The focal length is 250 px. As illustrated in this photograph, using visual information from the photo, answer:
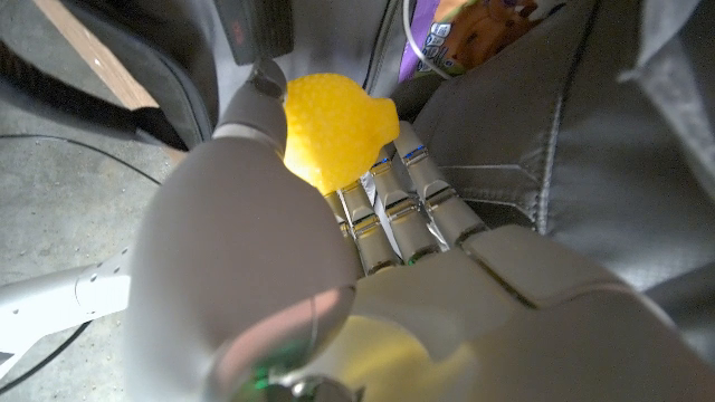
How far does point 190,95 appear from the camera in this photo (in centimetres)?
14.5

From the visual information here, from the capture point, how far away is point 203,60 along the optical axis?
17.4 cm

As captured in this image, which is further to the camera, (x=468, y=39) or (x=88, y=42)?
(x=88, y=42)

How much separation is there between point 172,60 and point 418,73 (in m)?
0.195

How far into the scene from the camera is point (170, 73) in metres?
0.129

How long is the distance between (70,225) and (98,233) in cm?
6.8

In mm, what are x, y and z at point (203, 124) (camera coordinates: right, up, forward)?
(-101, 52, 170)

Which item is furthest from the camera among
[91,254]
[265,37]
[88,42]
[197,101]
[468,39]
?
[91,254]

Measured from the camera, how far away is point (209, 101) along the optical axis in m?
0.174

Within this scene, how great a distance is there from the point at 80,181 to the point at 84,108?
0.806m

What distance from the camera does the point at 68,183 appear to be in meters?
0.700

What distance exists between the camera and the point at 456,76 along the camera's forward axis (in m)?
0.224

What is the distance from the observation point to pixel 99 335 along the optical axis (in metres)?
0.719

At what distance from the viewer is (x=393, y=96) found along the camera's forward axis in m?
0.261

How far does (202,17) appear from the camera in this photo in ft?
0.523

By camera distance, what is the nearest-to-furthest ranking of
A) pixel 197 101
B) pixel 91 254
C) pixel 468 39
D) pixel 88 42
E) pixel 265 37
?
pixel 197 101
pixel 265 37
pixel 468 39
pixel 88 42
pixel 91 254

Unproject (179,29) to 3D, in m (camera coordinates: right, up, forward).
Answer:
(-0.109, 0.103, 0.157)

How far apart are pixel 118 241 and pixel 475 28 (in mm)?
967

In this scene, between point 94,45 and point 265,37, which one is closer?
point 265,37

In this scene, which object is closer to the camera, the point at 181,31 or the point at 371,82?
the point at 181,31

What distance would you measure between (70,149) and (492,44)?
103.9cm

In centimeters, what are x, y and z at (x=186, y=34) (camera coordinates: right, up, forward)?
(-10.7, 10.3, 16.0)
